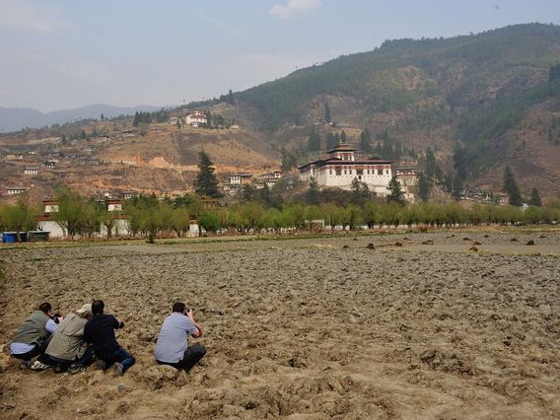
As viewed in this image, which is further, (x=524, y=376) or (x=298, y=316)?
(x=298, y=316)

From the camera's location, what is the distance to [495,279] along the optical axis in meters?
22.7

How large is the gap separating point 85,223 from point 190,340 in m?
69.6

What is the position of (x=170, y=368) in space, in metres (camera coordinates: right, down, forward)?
(-1.99, 2.87, 10.05)

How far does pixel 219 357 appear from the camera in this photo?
1124cm

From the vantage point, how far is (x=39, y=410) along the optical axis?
8855 mm

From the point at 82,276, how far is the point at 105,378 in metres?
19.5

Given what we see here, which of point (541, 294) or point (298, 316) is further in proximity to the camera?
point (541, 294)

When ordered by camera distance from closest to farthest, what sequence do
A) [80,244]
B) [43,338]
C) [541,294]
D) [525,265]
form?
[43,338], [541,294], [525,265], [80,244]

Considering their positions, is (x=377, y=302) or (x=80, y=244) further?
(x=80, y=244)

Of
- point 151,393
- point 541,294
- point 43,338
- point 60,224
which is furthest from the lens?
point 60,224

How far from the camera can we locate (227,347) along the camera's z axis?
1189cm

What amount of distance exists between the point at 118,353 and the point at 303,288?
1121 cm

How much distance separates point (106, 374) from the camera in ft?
34.3

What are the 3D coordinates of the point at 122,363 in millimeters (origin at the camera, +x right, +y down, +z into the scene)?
(-2948, 2875, 10394)

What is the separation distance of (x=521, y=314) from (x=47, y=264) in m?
30.7

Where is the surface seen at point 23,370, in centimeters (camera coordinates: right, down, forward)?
(-514, 321, 1106)

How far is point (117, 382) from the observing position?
9934 mm

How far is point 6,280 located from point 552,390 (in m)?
26.1

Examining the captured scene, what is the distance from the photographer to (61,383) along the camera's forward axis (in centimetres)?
1017

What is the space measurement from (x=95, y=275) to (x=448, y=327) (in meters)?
20.6

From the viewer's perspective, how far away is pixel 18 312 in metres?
17.8

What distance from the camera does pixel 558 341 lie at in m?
11.8
